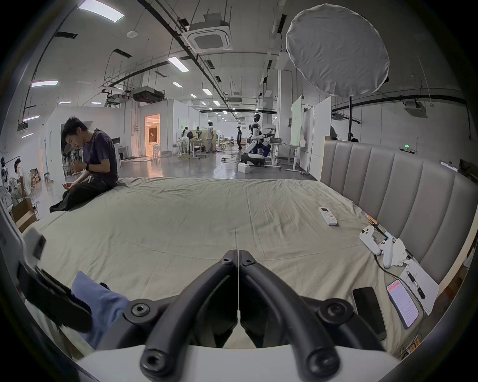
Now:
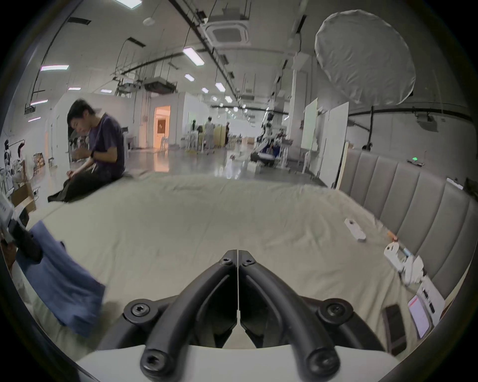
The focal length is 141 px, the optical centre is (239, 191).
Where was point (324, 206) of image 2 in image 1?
[299, 197]
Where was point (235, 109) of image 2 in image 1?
[225, 112]
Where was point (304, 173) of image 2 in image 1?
[294, 169]
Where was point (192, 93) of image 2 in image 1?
[181, 100]
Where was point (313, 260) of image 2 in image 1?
[274, 243]
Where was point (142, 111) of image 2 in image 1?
[133, 120]
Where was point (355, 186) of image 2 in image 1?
[334, 175]
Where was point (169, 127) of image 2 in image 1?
[160, 134]
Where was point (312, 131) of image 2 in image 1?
[299, 128]
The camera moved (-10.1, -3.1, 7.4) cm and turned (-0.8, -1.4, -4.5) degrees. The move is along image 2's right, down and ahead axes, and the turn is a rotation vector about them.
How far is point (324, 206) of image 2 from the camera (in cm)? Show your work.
Same point in image 1: (299, 197)
Lens distortion: too large to triangulate
Depth by eye ~ 66.3 cm
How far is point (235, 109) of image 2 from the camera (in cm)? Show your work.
Same point in image 1: (225, 112)
Lens distortion: too large to triangulate
Depth by eye ~ 621.8 cm
